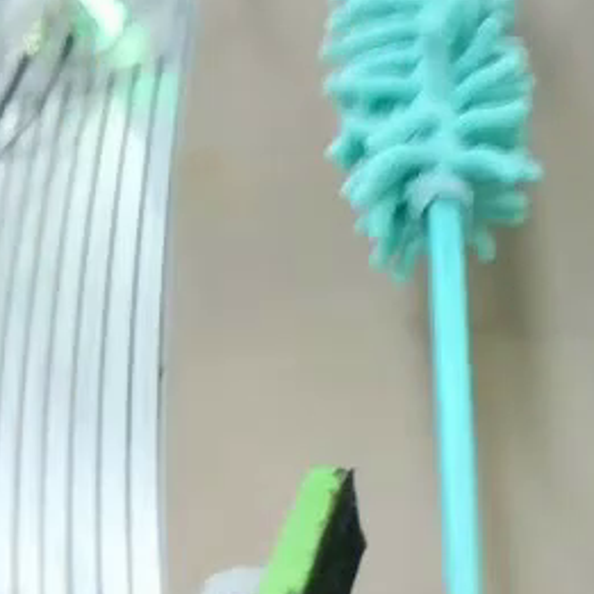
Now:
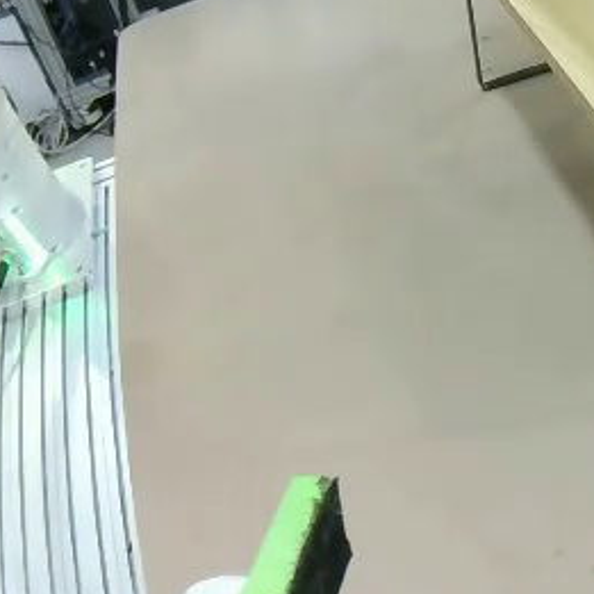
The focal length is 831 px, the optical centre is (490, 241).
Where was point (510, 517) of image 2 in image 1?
[582, 444]
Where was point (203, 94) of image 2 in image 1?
out of view
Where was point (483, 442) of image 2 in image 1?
[568, 347]
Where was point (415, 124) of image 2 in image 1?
out of view
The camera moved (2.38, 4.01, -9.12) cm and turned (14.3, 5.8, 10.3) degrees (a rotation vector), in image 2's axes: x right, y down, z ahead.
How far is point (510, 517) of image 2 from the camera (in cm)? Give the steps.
Same point in image 1: (582, 444)
Lens distortion: too large to triangulate
Depth by eye ≈ 50.8 cm
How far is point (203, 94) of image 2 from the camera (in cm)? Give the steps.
Same point in image 1: out of view, so can't triangulate
Depth by eye ≈ 92.7 cm
